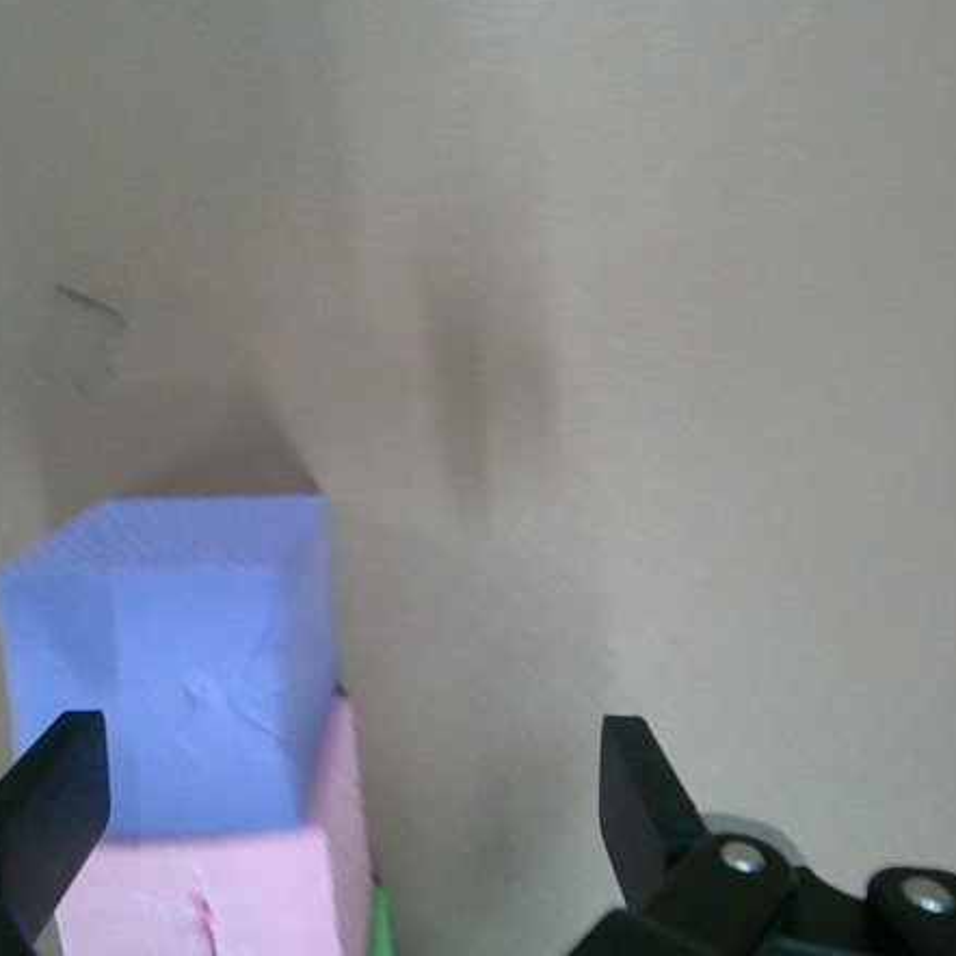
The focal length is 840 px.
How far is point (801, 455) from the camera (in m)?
0.220
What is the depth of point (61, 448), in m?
0.224
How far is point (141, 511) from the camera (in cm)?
21.2
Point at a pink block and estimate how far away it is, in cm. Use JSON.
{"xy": [258, 892], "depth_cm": 17.9}
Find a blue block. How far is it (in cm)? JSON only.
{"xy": [176, 615], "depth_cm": 16.8}
